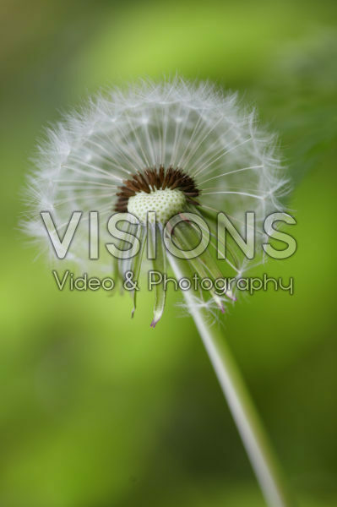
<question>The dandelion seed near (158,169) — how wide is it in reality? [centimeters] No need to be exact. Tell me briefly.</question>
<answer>About 4 centimetres.</answer>
